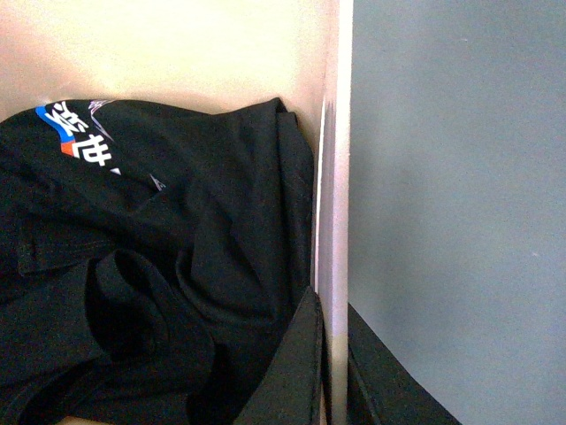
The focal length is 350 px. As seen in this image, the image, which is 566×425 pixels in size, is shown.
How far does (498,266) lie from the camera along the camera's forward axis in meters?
0.292

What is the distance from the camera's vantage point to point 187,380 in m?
0.221

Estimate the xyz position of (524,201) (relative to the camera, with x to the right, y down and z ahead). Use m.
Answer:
(0.209, -0.013, 0.301)

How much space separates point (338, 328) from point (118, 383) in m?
0.211

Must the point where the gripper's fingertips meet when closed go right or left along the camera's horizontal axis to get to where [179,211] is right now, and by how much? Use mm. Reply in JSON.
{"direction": "left", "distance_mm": 79}

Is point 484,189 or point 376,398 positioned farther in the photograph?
point 484,189

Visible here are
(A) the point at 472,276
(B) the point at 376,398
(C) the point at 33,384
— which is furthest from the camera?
(A) the point at 472,276

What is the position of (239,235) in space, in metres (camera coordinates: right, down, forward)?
(-0.027, 0.012, 0.217)

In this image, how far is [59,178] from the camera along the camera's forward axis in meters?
0.262

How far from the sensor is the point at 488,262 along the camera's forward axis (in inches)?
11.56

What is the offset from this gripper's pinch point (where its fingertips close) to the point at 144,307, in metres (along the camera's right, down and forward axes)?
(-0.100, 0.038, 0.133)

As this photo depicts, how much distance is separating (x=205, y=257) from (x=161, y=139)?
9.0 centimetres

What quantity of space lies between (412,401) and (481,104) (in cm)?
33.7

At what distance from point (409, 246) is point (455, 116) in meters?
0.130

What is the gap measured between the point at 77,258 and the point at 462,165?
32.6 centimetres

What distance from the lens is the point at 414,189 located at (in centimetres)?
31.3

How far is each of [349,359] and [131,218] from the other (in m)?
0.217

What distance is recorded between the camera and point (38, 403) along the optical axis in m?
0.218

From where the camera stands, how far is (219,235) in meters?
0.221

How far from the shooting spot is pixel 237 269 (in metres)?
0.214

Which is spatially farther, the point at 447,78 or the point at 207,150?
the point at 447,78

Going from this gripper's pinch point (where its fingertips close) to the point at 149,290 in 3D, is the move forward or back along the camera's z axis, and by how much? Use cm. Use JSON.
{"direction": "forward", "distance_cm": 13.7}

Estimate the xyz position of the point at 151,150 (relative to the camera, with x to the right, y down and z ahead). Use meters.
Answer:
(-0.094, -0.047, 0.250)

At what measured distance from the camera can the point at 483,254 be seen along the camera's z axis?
0.969 ft

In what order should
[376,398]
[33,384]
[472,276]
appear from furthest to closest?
[472,276] → [33,384] → [376,398]

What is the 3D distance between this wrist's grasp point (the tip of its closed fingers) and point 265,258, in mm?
106
